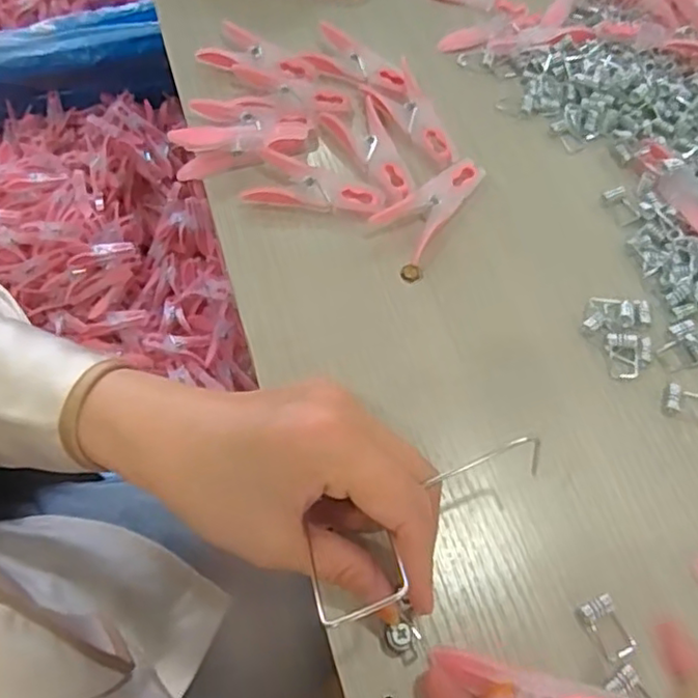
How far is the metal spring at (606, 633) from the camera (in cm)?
26.9
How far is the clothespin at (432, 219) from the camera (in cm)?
37.2
